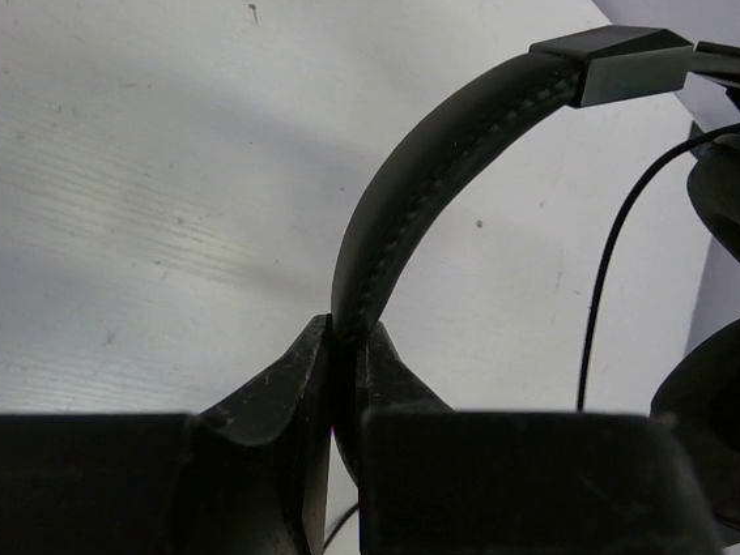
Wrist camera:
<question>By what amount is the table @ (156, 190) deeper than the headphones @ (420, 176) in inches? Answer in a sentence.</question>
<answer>From the viewpoint, the table @ (156, 190) is farther than the headphones @ (420, 176) by approximately 5.4 inches.</answer>
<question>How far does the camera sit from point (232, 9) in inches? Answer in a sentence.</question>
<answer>Point (232, 9) sits 10.1 inches from the camera.</answer>
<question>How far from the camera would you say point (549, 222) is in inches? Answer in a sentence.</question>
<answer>The estimated depth of point (549, 222) from the camera is 16.6 inches.</answer>
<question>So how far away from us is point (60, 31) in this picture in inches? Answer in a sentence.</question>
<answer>The range from the camera to point (60, 31) is 8.5 inches.</answer>
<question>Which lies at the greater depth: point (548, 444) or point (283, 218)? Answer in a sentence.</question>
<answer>Of point (548, 444) and point (283, 218), the camera is farther from point (283, 218).</answer>
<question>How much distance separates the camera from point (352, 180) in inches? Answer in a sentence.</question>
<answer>The camera sees point (352, 180) at a depth of 12.2 inches.</answer>
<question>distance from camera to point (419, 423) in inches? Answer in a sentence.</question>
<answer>Along the camera's viewing axis, point (419, 423) is 1.3 inches out.</answer>
